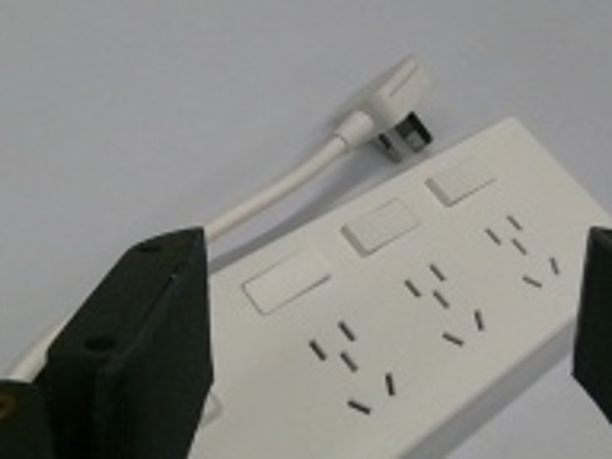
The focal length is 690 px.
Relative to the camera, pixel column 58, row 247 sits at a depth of 10.2 in.
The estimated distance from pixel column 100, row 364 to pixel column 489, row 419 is 8.3 in.
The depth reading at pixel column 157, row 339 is 3.2 in.
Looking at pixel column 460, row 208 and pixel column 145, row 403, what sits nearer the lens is pixel column 145, row 403.
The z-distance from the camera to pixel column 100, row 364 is 2.9 in.
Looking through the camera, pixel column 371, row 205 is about 10.4 in away.
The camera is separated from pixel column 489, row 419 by 10.0 in.
